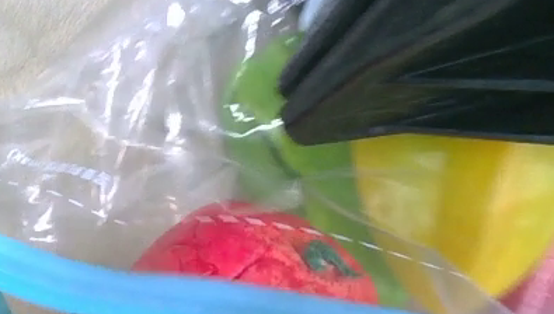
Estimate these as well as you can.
How far off is the point at 261,44 from whoever took this picture? (Unit: centimeters) Answer: approximately 21.5 cm
what depth is the point at 356,66 at
(Unit: centimeters) Answer: approximately 12.4 cm
What is the distance between the point at 549,17 and the point at 302,135, measured point to point? (Unit: centimeters) Answer: approximately 6.0 cm
Is it the point at 255,146 or the point at 288,244 that's closer to the camera? Answer: the point at 288,244
Which has the larger distance to the camera, the point at 173,76 or the point at 549,17? Answer: the point at 173,76
What is the distance between the camera and the point at 302,135? (Unit: centimeters) Answer: approximately 14.9 cm
